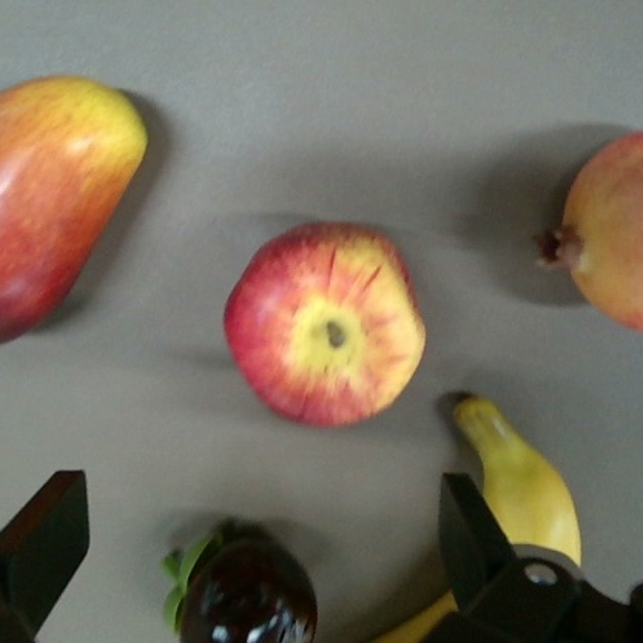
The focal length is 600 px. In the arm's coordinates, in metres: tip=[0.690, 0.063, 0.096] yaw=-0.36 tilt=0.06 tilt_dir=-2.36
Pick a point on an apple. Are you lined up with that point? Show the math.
Apple: pixel (327, 321)
Where the gripper would land: (284, 386)
Gap right in the image ≈ 0.019 m
Gap up in the image ≈ 0.043 m
Image right, in the arm's axes = (cos(yaw), sin(yaw)) = (cos(-0.36), sin(-0.36)) = (0.936, -0.352)
Image up, in the arm's axes = (-sin(yaw), cos(yaw)) = (0.352, 0.936)
Move = gap right * image right + gap up * image up = 0.019 * (0.936, -0.352) + 0.043 * (0.352, 0.936) = (0.033, 0.034) m
Goal = tip + move = (0.690, 0.063) + (0.033, 0.034) = (0.723, 0.097) m
Length of the move = sqrt(0.033^2 + 0.034^2) = 0.047 m
Lined up (within 0.02 m)? 0.047 >= 0.02, so no
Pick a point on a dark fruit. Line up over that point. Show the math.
Dark fruit: pixel (244, 591)
Where the gripper would land: (284, 386)
Gap right in the image ≈ -0.015 m
Gap up in the image ≈ -0.070 m
Image right, in the arm's axes = (cos(yaw), sin(yaw)) = (cos(-0.36), sin(-0.36)) = (0.936, -0.352)
Image up, in the arm's axes = (-sin(yaw), cos(yaw)) = (0.352, 0.936)
Move = gap right * image right + gap up * image up = -0.015 * (0.936, -0.352) + (-0.070) * (0.352, 0.936) = (-0.039, -0.060) m
Goal = tip + move = (0.690, 0.063) + (-0.039, -0.060) = (0.651, 0.003) m
Length of the move = sqrt((-0.039)^2 + (-0.060)^2) = 0.072 m
Lined up before the move (within 0.02 m)? 0.072 >= 0.02, so no
